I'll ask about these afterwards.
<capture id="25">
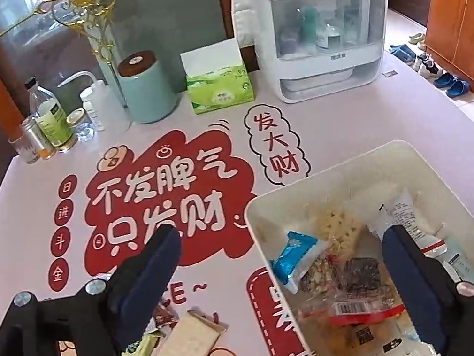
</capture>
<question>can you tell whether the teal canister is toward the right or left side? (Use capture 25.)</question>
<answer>left</answer>
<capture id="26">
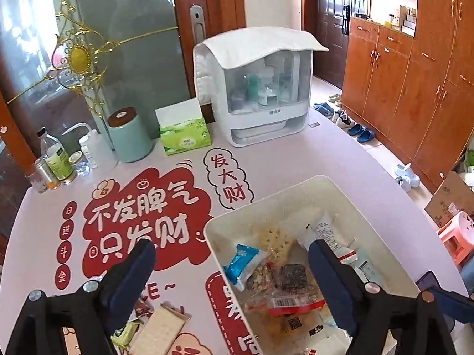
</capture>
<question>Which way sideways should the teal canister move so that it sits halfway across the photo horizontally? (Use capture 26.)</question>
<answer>right</answer>
